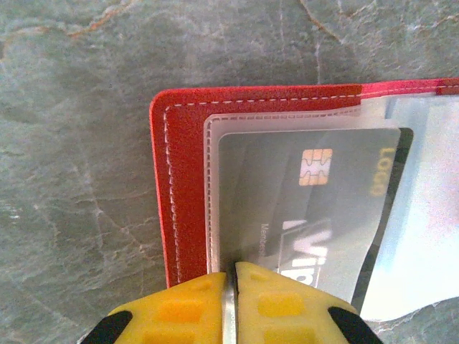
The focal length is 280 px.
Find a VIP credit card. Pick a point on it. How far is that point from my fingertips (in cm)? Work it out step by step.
Where the fingertips would meet: at (229, 277), depth ≈ 9.4 cm
VIP credit card: at (303, 193), depth ≈ 8.2 cm
Forward = object depth − fingertip depth = 8.2 − 9.4 = -1.2 cm
Right of the fingertips ≈ 2.1 cm
Down from the fingertips ≈ -2.9 cm
Straight-line distance = √(forward² + right² + down²) = √((-1.2)² + 2.1² + (-2.9)²) = 3.8 cm
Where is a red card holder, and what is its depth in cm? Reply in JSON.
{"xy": [179, 111], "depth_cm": 7.3}
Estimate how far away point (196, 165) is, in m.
0.077
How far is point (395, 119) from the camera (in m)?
0.087
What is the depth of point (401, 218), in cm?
10.0
